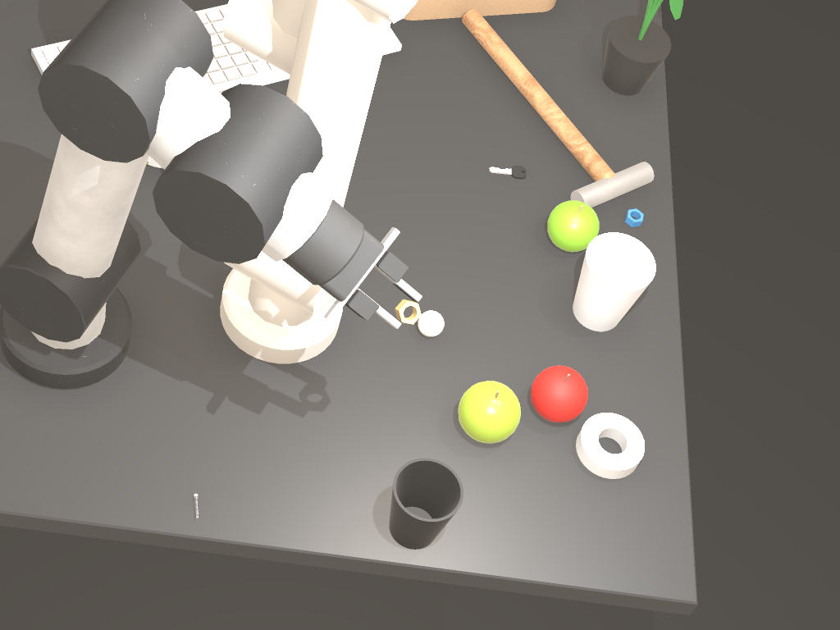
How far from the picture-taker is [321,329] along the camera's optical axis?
5.601 feet

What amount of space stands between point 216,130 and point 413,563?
0.530 m

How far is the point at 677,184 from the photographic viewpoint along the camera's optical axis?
3.287 metres

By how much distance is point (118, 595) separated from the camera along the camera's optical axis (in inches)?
99.94

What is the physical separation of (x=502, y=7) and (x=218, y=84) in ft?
1.338

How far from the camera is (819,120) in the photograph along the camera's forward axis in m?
3.479

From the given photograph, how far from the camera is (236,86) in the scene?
1.340 m

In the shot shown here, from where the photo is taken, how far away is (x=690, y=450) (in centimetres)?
291.2

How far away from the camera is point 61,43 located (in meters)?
1.896

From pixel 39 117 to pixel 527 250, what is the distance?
584 millimetres

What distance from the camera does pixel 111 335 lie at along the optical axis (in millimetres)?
1652

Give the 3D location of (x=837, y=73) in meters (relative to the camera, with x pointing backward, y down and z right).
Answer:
(-3.578, -0.540, 0.934)

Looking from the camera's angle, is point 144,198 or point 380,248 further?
point 144,198

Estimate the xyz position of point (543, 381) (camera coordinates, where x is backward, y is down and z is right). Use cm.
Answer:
(-170.7, 7.1, 13.2)

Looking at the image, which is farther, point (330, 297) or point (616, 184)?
point (616, 184)

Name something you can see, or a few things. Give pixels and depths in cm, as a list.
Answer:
- ball (431, 323): 175.0 cm

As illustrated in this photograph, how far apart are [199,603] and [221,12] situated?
1.023 metres

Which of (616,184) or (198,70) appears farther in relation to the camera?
(616,184)
